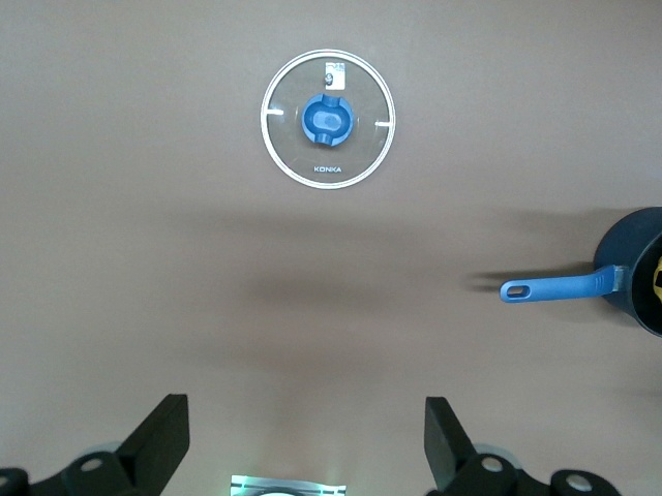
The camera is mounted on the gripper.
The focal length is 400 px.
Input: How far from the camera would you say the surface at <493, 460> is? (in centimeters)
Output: About 10 centimeters.
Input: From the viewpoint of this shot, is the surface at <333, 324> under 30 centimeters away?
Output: no
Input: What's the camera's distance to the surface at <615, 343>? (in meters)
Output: Approximately 0.61 meters.
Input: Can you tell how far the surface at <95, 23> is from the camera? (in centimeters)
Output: Close to 48 centimeters.
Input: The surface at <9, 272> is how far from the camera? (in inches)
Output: About 22 inches from the camera.
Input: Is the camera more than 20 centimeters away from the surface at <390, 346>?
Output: yes
